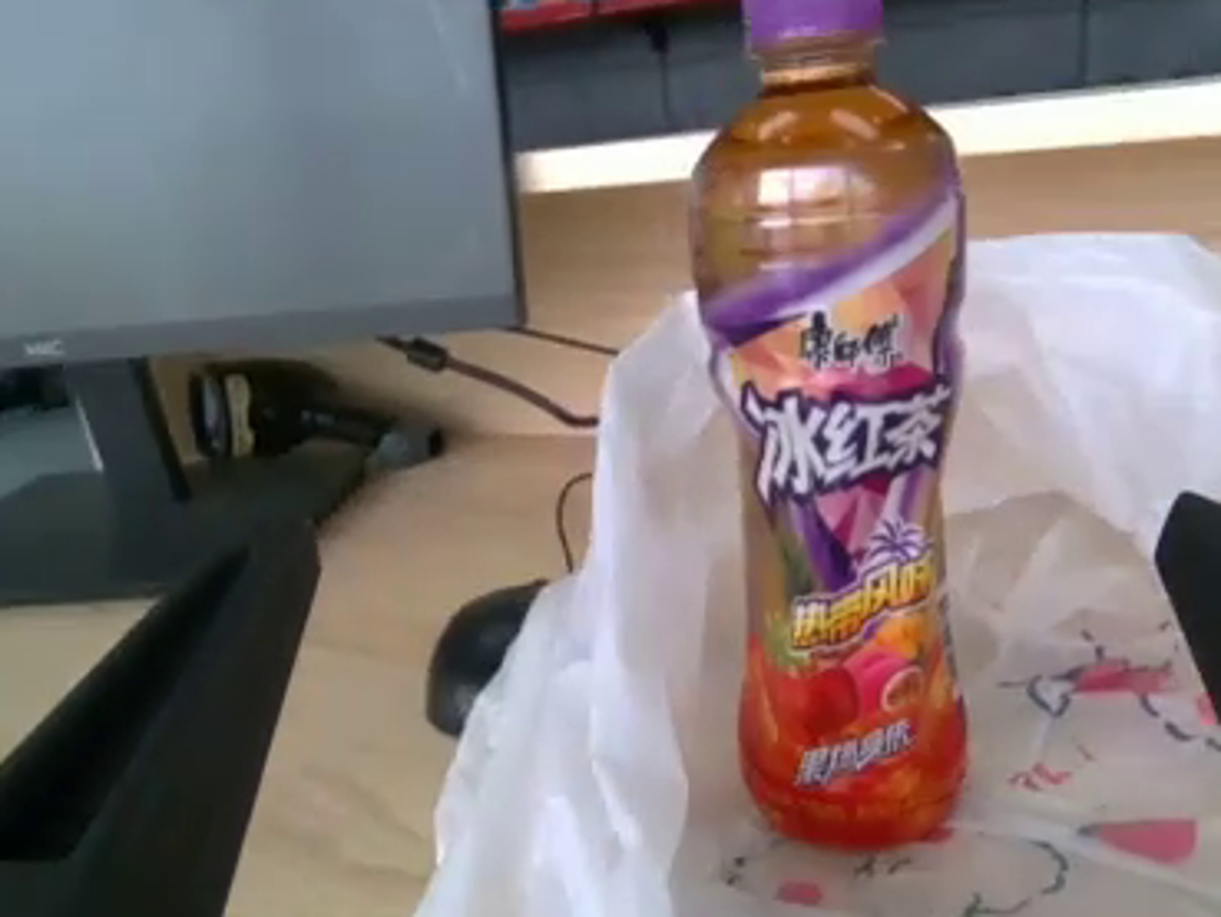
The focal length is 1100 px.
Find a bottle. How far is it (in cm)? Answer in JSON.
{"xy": [828, 203], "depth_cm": 24.1}
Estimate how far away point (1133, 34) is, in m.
1.622
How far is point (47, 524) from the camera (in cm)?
63.2
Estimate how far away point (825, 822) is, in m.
0.306
